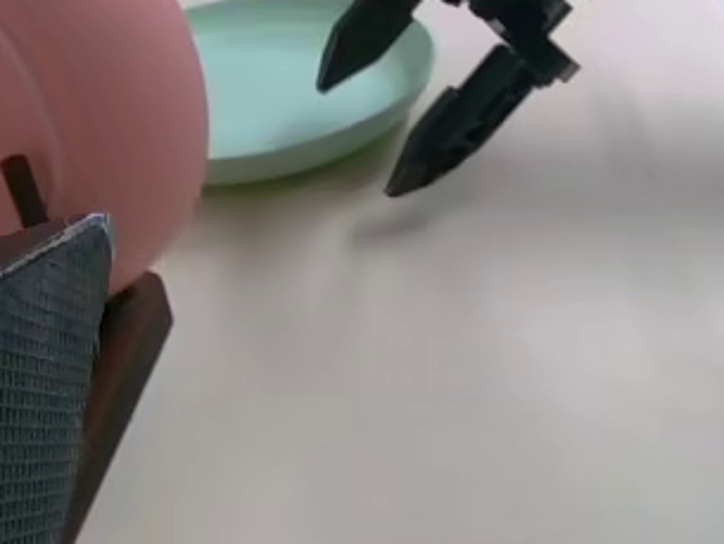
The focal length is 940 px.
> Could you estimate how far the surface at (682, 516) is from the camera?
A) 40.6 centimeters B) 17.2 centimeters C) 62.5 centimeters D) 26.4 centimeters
D)
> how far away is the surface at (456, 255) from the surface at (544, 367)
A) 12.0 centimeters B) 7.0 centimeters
B)
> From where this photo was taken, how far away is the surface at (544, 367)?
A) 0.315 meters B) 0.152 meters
A)
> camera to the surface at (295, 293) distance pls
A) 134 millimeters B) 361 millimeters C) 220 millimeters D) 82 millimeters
B)
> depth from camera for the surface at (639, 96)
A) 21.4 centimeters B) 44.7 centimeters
B)
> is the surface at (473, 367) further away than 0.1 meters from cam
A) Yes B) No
A)
